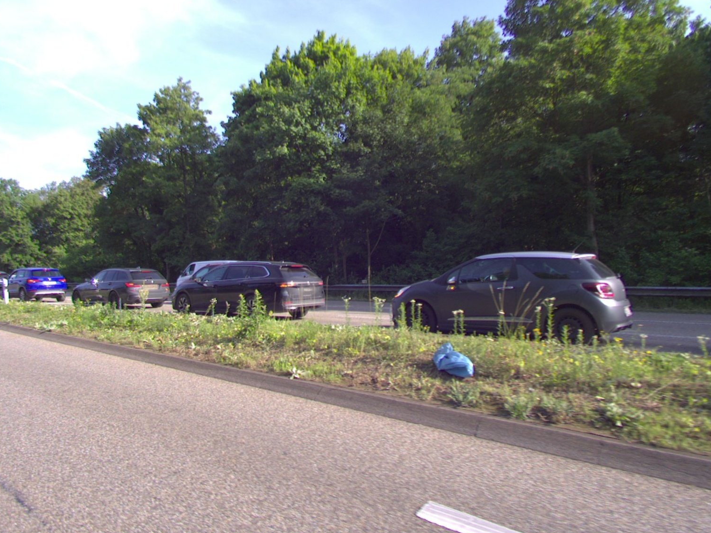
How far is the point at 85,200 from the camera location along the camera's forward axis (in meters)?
64.1

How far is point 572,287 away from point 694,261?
13205 mm

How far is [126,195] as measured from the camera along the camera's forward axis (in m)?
39.0

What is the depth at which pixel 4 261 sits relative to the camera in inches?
2304

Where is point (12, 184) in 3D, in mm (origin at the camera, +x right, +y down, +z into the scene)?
(-51667, -12089, 67116)

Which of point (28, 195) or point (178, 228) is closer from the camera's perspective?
point (178, 228)

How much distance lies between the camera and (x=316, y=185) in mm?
25111

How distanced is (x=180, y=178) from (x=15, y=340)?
2825 centimetres

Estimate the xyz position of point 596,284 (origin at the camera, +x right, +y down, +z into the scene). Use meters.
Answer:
(3.39, 0.25, 6.95)

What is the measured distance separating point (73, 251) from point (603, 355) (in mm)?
59648

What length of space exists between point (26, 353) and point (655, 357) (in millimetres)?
10607

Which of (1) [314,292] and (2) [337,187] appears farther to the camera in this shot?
(2) [337,187]

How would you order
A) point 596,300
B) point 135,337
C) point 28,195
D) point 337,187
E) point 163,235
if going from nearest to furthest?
point 596,300
point 135,337
point 337,187
point 163,235
point 28,195

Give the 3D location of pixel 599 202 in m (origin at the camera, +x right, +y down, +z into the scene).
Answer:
(9.52, -2.43, 19.32)

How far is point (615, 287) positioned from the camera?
7.16 meters

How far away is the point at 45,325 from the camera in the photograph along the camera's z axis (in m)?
12.1

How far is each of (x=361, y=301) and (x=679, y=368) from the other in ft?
56.1

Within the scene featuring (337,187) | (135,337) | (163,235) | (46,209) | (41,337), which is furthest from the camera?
(46,209)

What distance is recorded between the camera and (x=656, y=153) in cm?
2389

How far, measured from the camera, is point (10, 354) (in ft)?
28.8

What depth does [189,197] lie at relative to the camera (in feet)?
119

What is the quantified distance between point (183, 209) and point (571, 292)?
110 feet

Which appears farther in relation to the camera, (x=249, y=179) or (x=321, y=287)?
(x=249, y=179)
